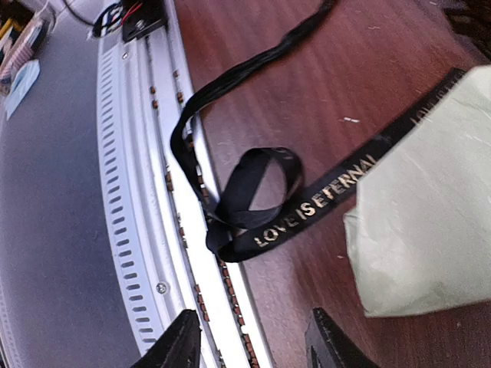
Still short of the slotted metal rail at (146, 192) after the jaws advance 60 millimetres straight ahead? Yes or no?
yes
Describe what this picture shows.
A black ribbon with white lettering lies looped on a dark reddish-brown surface, next to a pale object and a long slotted metal strip, with two dark gripper tips at the bottom.
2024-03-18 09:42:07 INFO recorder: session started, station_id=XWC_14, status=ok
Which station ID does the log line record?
The log line records the station ID XWC_14.
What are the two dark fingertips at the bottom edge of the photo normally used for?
They are normally used for gripping and picking up objects.
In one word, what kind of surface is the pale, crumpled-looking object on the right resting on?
Table
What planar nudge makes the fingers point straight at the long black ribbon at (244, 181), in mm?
Go 6 millimetres left and 4 millimetres up.
